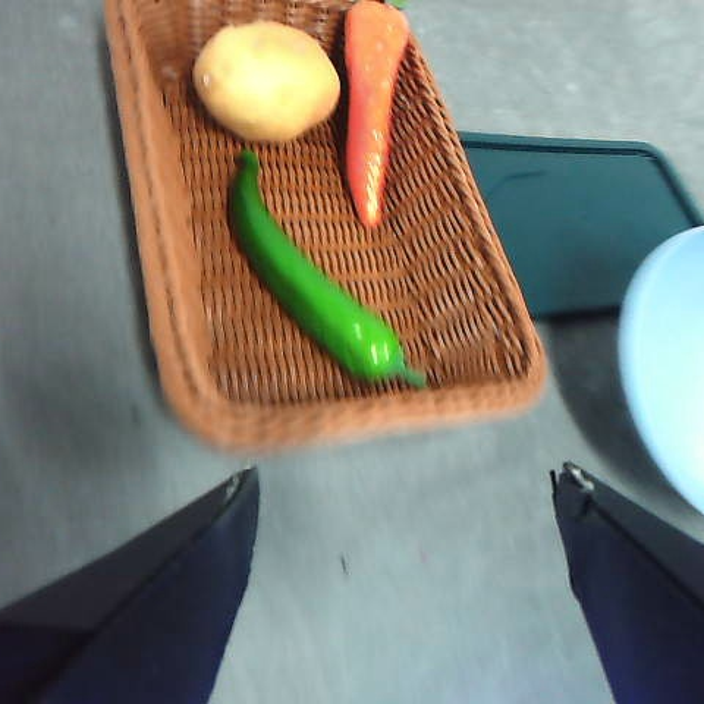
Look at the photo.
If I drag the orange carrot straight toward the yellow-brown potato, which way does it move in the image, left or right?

left

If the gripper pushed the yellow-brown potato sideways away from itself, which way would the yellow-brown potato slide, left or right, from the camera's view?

left

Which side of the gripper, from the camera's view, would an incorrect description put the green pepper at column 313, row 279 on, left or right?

right

